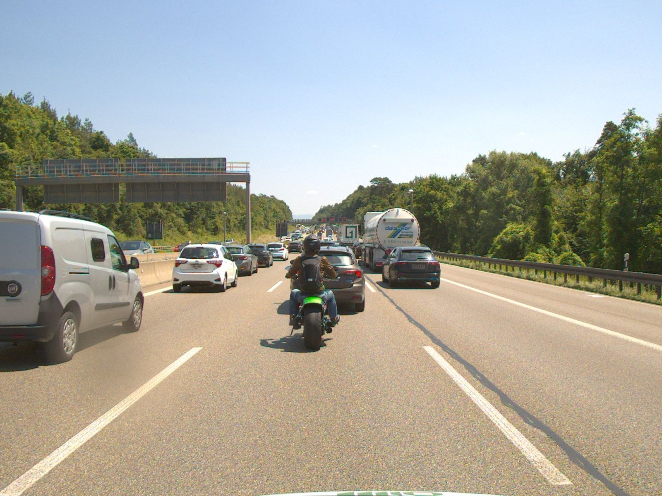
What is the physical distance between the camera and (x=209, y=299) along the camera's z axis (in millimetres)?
18864

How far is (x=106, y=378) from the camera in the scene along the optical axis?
25.6 ft

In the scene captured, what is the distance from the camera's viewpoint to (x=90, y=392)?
702cm

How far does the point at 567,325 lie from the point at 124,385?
901cm

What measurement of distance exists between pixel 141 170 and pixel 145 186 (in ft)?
5.35

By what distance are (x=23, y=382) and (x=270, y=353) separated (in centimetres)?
325

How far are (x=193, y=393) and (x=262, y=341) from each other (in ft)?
12.5

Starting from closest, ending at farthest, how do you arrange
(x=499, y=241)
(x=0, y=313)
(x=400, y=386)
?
(x=400, y=386) → (x=0, y=313) → (x=499, y=241)

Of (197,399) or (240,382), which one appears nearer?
(197,399)

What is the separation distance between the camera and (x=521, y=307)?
55.5 ft

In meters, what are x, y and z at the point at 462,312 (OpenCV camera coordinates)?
(3.09, 1.45, 15.64)

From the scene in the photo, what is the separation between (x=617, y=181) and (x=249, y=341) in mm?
39924

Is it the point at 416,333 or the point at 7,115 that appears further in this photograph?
the point at 7,115

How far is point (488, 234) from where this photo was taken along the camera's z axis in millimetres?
78145

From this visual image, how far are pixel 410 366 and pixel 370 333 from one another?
318 centimetres

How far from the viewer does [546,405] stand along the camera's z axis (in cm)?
630

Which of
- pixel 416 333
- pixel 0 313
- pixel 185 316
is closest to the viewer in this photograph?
pixel 0 313

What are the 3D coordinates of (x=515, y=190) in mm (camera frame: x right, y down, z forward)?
(21588, -6423, 77497)

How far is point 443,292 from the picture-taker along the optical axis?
71.7 ft

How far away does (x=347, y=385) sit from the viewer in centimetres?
731

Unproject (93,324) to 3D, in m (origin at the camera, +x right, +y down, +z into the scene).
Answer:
(-3.43, 1.06, 9.81)

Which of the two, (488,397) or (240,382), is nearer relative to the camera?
(488,397)

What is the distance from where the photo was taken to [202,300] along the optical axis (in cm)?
1870
